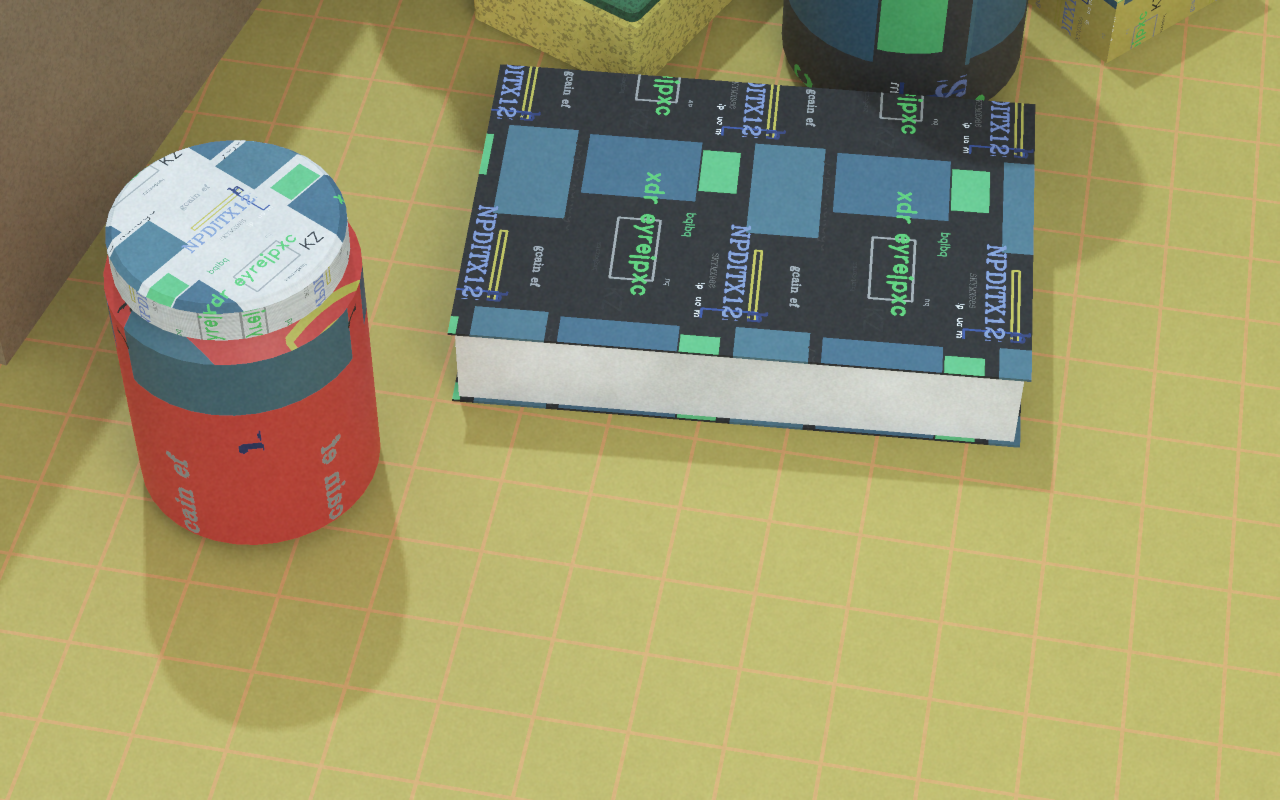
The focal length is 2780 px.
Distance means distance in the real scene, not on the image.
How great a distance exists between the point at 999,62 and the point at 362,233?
22.7 centimetres

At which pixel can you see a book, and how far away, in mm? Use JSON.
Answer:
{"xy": [751, 256], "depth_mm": 884}

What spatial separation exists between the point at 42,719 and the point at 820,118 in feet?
1.052

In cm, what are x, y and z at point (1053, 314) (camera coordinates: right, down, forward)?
(13.6, -2.8, 91.3)

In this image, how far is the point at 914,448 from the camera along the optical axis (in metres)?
0.875

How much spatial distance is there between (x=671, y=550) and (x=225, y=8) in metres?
0.275

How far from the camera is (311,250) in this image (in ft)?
2.558

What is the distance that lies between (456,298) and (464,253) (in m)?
0.019

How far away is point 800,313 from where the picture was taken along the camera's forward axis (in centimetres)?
86.8

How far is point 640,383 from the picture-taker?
87.3 centimetres

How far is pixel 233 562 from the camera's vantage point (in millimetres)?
844

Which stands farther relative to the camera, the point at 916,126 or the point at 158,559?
the point at 916,126

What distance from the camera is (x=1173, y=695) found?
0.815 m

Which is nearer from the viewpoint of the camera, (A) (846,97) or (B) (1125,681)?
(B) (1125,681)

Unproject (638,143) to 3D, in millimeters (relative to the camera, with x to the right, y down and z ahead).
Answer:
(0, -84, 917)

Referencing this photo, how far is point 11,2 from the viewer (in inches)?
32.72

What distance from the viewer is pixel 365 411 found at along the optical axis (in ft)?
2.735

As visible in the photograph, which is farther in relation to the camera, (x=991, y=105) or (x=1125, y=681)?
(x=991, y=105)
